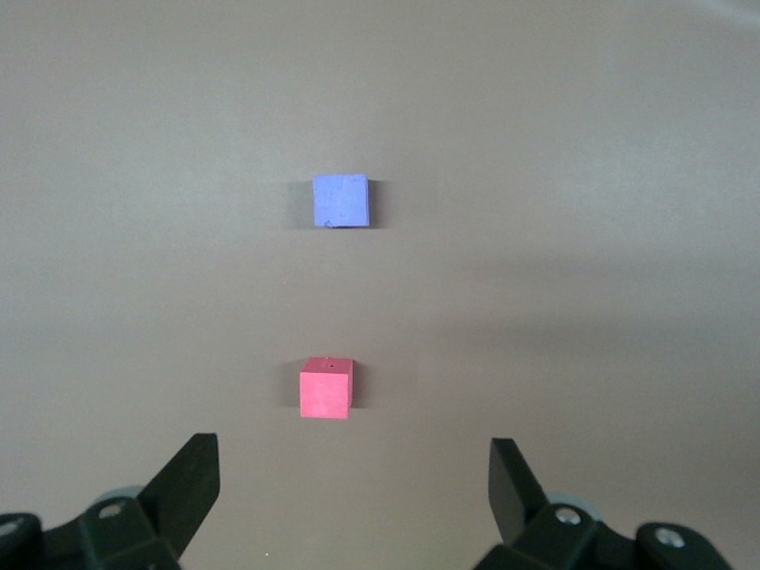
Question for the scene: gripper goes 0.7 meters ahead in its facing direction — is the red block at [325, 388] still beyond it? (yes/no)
No.
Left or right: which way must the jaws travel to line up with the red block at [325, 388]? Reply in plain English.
Pretty sure it's left.
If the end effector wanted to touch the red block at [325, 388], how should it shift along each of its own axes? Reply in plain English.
You'd move 0.062 meters to the left, 0.095 meters down and 0.397 meters forward.
